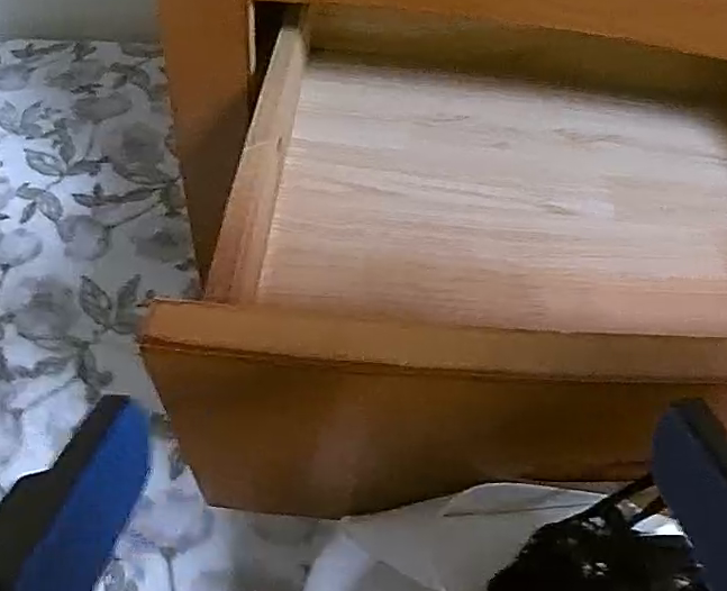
* **depth to pixel (624, 356) (cm):** 20.8
* **depth at pixel (574, 490) (cm):** 27.7
* **closer one (pixel (181, 354), pixel (394, 274)):** pixel (181, 354)
* **depth of pixel (452, 27) (cm):** 44.1
